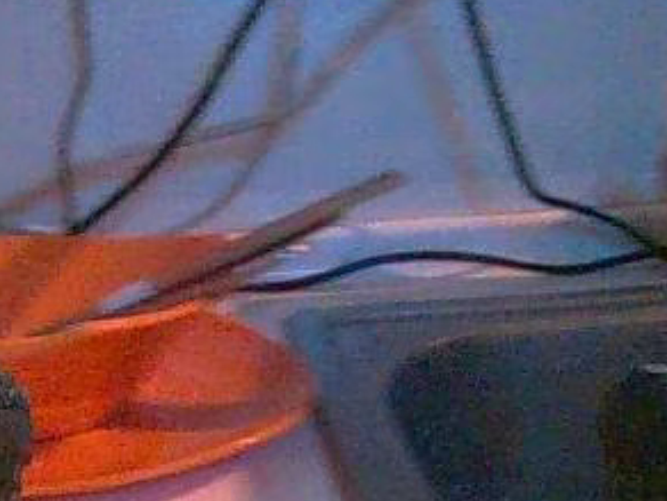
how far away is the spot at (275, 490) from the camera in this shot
Somewhere near 0.331 meters.
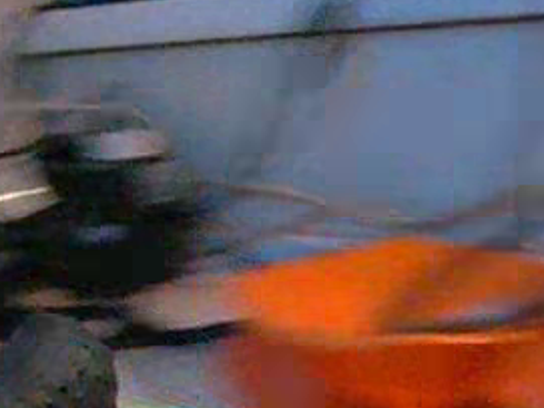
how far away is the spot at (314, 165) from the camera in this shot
Somewhere near 0.660 meters.
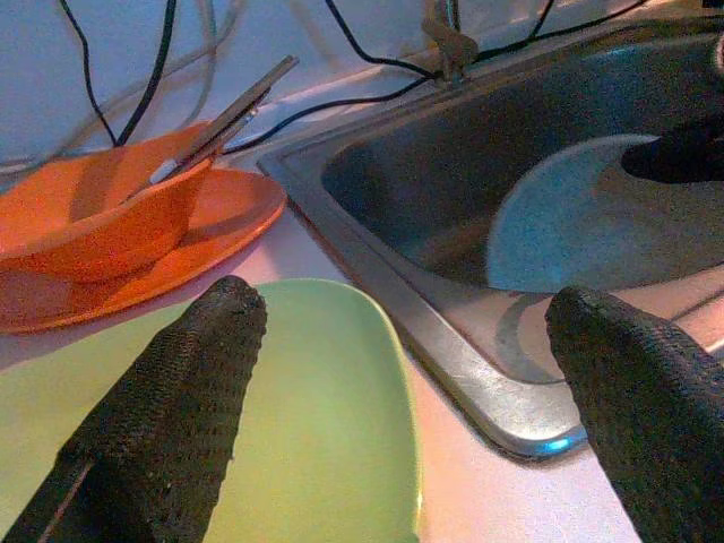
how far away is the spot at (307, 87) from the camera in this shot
Somewhere near 0.526 meters.
